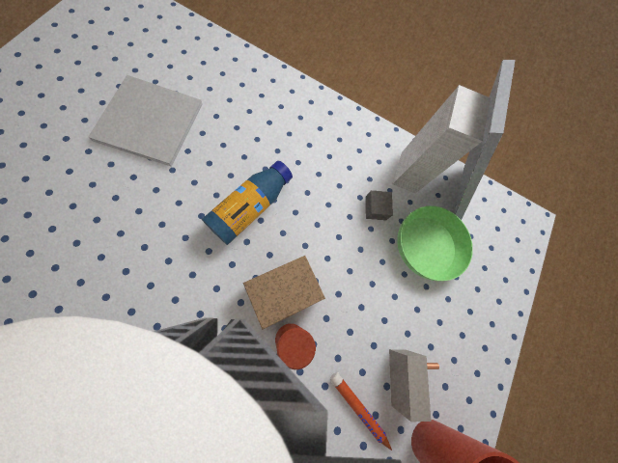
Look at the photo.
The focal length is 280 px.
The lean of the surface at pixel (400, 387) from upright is 0°.
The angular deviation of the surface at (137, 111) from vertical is 90°.
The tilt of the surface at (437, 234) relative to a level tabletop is 0°.
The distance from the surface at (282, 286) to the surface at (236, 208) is 4.1 in.
